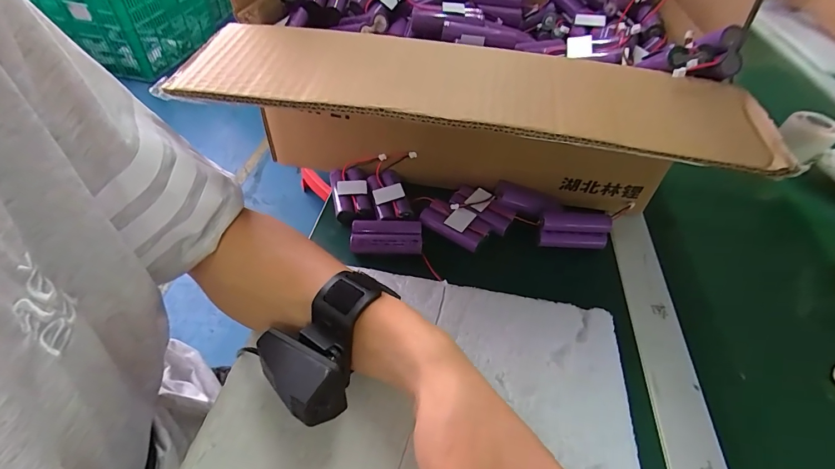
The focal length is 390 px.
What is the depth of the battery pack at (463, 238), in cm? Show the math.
Endpoints: (425, 207), (478, 247)
Actual size ≈ 6.5 cm
Size in the image = √((478 − 425)² + (247 − 207)²) = 66 px
Distance from the camera = focal length × actual size ÷ size in the image = 390 × 6.5 ÷ 66 = 38.4 cm
